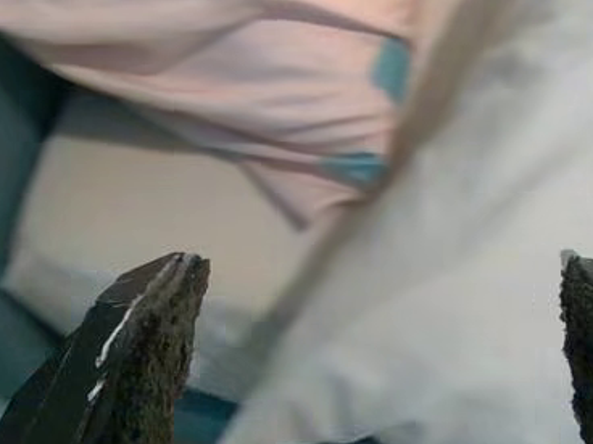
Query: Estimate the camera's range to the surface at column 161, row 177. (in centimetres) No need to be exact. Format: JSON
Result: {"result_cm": 50}
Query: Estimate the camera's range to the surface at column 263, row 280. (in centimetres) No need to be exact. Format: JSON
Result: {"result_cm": 46}
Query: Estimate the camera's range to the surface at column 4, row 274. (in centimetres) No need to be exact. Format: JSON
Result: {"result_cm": 51}
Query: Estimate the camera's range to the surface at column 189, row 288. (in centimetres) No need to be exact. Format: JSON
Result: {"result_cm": 11}
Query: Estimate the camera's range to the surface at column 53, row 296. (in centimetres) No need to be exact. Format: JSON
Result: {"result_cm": 49}
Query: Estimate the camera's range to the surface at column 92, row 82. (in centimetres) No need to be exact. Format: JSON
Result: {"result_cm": 43}
